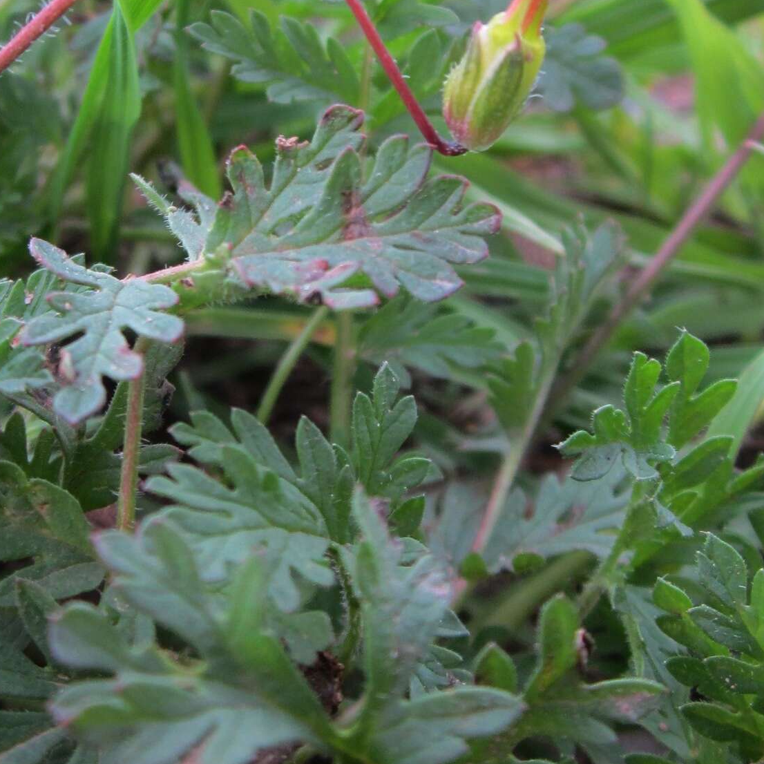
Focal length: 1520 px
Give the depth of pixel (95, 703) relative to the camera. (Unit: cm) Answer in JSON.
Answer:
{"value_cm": 6.4}
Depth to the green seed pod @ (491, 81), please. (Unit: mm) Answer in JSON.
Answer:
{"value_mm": 82}
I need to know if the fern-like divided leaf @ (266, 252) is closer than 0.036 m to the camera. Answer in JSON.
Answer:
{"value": false}
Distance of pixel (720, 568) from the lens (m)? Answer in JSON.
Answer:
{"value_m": 0.081}
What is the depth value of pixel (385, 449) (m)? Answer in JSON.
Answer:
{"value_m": 0.084}
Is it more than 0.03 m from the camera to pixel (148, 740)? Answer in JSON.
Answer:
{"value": true}
